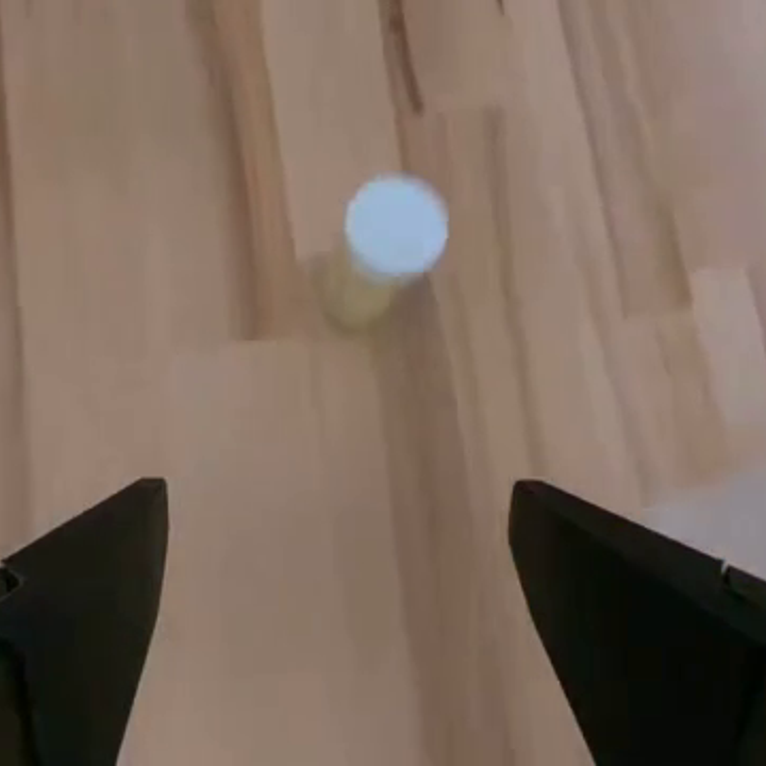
I'm wondering whether the white cap is less wide than 4.7 centimeters.
a) Yes
b) No
a
